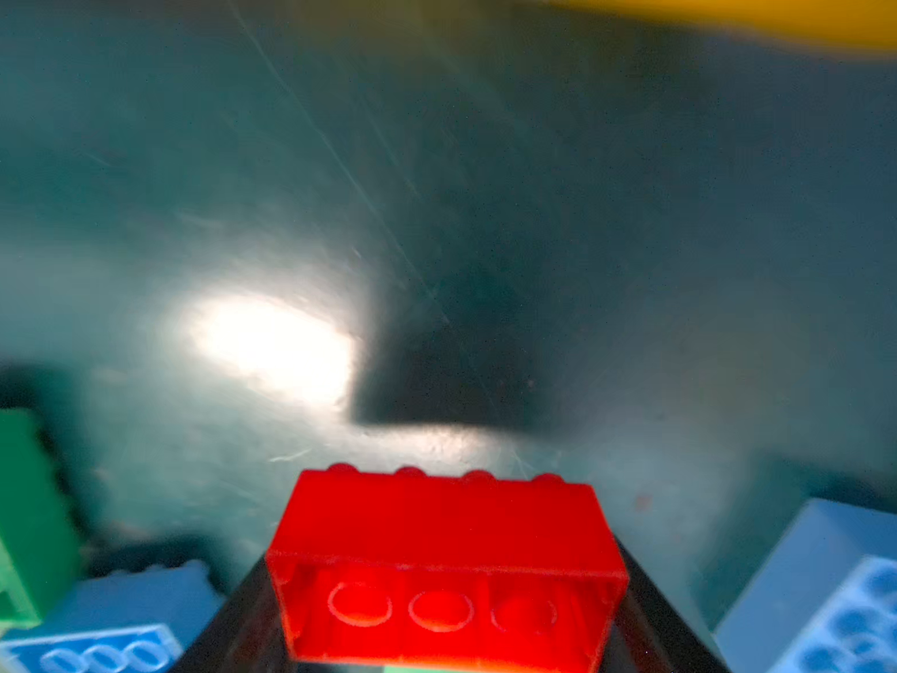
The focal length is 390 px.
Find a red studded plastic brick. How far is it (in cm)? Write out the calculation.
Pixel: (470, 572)
Edge pixels: (266, 557), (627, 580)
Size in the image = sqrt((627 - 266)**2 + (580 - 557)**2) = 362 px
Actual size ~ 5.8 cm
Depth = focal length * actual size / size in the image = 390 * 5.8 / 362 = 6.2 cm
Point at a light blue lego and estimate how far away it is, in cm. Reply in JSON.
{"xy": [843, 611], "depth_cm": 10.7}
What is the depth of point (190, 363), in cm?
11.0
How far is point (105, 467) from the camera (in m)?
0.127
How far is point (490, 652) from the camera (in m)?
0.063
